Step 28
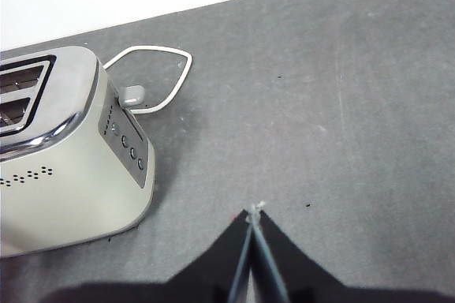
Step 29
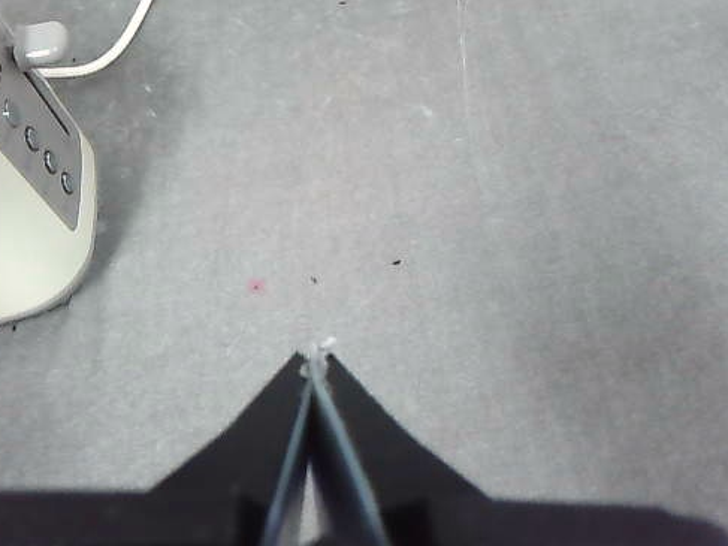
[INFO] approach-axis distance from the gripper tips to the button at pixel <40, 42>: 25.8cm
